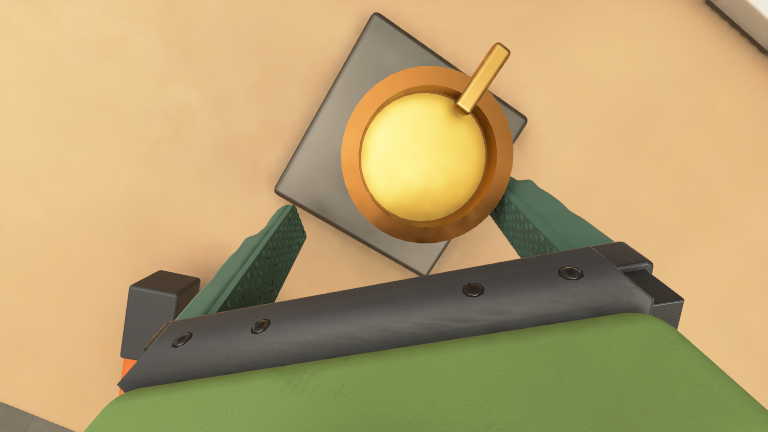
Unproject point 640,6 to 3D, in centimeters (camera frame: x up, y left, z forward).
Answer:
(16.2, -19.9, 23.5)

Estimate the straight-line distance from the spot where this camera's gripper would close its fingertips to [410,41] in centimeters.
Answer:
12.0

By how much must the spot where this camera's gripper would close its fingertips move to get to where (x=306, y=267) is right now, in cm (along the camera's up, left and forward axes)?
(-5.1, 6.6, 6.6)

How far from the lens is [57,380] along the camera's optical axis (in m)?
0.253

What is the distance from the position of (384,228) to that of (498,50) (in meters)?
0.084

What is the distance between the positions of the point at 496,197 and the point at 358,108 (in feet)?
0.225

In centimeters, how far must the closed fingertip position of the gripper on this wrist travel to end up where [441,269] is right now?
10.4

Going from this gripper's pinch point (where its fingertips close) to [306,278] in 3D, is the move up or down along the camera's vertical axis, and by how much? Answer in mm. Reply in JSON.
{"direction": "down", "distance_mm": 60}

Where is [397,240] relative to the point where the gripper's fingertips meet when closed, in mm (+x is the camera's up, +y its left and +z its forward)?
(-27, -9, 52)

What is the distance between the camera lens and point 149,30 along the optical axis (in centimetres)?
21.4

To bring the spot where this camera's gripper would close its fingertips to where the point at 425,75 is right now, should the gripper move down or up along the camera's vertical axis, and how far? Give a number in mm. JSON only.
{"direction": "up", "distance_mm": 47}

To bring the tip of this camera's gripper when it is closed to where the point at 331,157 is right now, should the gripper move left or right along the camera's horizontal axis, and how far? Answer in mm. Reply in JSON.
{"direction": "left", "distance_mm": 40}

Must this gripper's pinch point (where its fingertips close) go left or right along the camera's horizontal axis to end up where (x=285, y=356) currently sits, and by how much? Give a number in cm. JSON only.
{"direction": "left", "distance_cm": 2.2}

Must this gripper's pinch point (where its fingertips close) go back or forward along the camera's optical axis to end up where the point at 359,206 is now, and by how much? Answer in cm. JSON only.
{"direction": "back", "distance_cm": 5.9}

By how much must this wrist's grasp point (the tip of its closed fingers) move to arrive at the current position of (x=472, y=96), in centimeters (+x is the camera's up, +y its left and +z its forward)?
(4.0, -3.4, -6.5)

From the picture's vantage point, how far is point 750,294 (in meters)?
0.286

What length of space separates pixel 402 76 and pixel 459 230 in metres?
0.067

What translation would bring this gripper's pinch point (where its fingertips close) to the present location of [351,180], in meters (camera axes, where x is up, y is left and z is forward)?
(0.006, 0.015, -0.061)

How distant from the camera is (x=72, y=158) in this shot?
0.738 feet

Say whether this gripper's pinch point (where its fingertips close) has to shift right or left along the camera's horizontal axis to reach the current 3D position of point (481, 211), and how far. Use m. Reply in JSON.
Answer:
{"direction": "right", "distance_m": 0.040}
